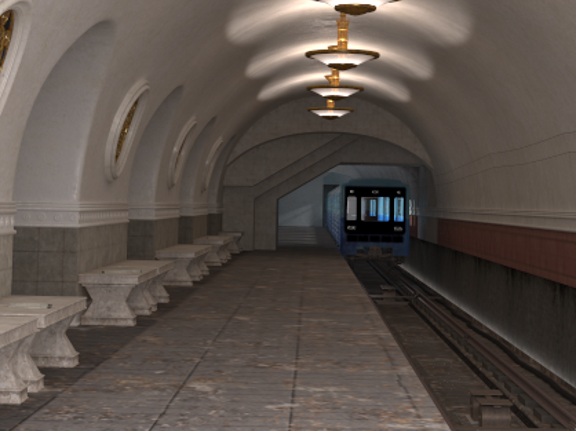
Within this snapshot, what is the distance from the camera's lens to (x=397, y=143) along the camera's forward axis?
30.7 metres

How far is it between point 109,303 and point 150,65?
293 centimetres

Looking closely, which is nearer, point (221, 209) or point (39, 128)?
point (39, 128)

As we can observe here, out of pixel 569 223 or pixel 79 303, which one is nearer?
pixel 79 303

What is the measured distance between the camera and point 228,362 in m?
9.69

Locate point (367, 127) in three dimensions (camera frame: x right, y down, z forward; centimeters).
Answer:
(199, -222, 3070)

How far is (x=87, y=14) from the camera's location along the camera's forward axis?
9.88 m

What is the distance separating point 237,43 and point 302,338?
6903 millimetres

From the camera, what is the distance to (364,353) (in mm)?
10518

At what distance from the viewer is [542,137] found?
16322 mm

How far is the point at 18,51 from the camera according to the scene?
8330 mm

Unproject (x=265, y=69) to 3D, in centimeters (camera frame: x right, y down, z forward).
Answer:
(-41, -265, 2201)

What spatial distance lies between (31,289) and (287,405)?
17.1ft

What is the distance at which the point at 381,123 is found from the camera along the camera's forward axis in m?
30.7

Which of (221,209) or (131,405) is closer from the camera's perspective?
(131,405)

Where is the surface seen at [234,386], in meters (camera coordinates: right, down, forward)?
(-0.36, 1.16, 8.48)

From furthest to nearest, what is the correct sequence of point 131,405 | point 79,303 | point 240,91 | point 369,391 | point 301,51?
point 240,91
point 301,51
point 79,303
point 369,391
point 131,405

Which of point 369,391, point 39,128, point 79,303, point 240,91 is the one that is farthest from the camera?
point 240,91

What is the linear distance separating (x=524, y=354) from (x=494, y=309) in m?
3.58

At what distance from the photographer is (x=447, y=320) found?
77.4 ft

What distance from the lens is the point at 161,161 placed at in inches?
723

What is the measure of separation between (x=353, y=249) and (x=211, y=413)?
31.0 m

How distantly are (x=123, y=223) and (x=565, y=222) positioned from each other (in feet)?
18.4
